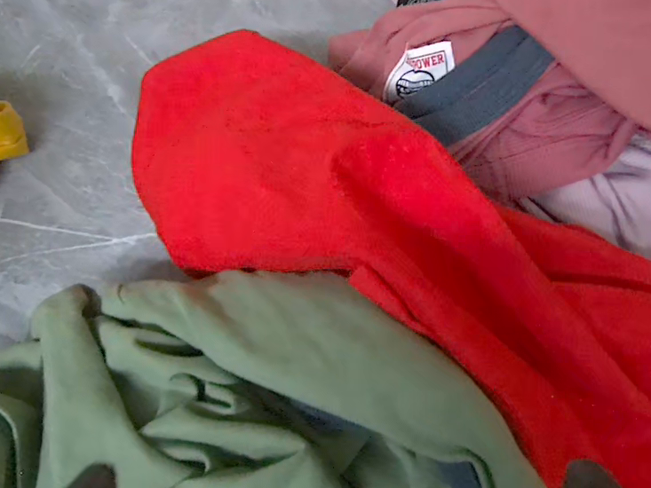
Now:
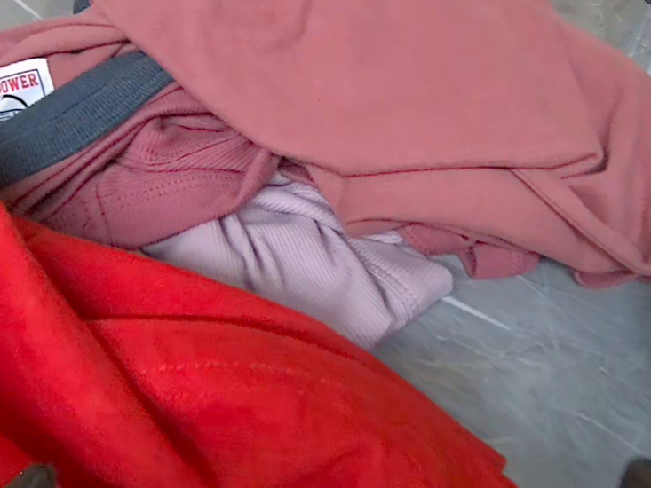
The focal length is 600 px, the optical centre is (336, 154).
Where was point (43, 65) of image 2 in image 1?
[448, 47]
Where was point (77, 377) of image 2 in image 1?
[568, 329]
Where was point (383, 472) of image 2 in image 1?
out of view
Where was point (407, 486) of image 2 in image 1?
out of view
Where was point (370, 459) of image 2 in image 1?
out of view
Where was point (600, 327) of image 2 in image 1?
out of view
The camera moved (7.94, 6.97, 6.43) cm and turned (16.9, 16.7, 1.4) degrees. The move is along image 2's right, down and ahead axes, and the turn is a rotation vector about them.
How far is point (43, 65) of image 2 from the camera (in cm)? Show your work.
Same point in image 1: (448, 47)
Lens distortion: small, but non-square pixels can throw off triangulation
Estimated depth: about 22.8 cm
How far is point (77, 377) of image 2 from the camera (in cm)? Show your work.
Same point in image 1: (568, 329)
Lens distortion: small, but non-square pixels can throw off triangulation
Estimated depth: about 13.2 cm
